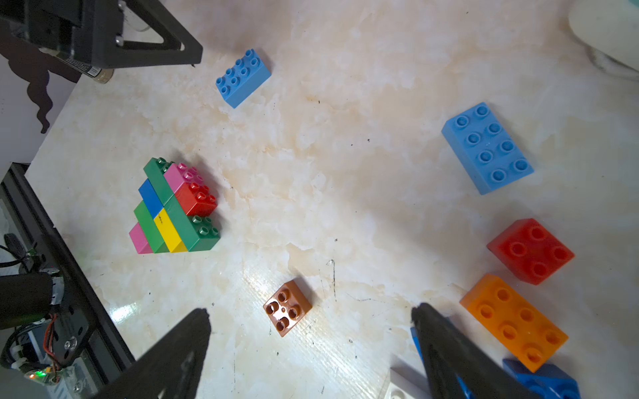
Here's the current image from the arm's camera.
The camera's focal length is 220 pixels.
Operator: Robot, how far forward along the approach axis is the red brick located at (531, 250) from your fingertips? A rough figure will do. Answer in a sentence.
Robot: Ignoring sideways offset, the red brick located at (531, 250) is ahead of the fingertips along the approach axis by 6cm.
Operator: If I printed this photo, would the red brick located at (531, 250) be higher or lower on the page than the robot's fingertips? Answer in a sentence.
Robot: The red brick located at (531, 250) is higher in the photo.
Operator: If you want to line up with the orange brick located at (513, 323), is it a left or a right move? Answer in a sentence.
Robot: With respect to the fingers, the orange brick located at (513, 323) is located on the right.
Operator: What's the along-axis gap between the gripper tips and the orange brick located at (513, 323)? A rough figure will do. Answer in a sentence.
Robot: The approach-axis offset between the TCP and the orange brick located at (513, 323) is 4cm.
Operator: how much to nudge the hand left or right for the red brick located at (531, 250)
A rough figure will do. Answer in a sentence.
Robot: Compared with the fingertips, the red brick located at (531, 250) sits off to the side by 16cm right.
